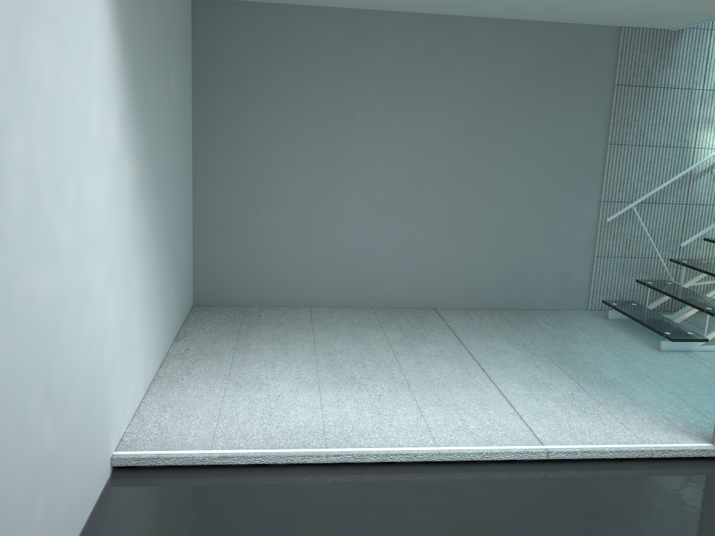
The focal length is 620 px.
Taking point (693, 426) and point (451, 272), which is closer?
point (693, 426)

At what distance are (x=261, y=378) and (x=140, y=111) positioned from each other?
54.4 inches

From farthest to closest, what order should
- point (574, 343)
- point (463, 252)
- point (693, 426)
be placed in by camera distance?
point (463, 252), point (574, 343), point (693, 426)

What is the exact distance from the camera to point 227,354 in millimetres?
3366

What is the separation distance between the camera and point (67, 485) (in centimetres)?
184

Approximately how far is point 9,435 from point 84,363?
1.75ft

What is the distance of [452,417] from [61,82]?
2020 millimetres

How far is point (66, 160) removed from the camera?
1.77 meters

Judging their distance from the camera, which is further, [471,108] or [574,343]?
[471,108]

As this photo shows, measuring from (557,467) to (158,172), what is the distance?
88.1 inches

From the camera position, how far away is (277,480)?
7.55 ft

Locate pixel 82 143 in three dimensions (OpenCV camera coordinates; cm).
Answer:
(-84, -32, 189)

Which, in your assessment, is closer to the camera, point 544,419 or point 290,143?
point 544,419

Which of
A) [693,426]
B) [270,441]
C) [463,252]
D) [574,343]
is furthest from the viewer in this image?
[463,252]

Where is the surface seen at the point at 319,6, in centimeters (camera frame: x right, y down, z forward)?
(-24, -154, 397)

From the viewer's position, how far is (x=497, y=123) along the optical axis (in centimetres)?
424

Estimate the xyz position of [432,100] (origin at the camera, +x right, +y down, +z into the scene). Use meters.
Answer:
(0.50, -0.98, 4.16)

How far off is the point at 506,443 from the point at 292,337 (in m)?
1.55

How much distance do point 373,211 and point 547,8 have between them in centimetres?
167

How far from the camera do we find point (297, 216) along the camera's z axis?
166 inches

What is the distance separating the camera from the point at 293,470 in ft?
7.78

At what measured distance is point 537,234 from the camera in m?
4.42

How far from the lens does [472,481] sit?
7.71 ft
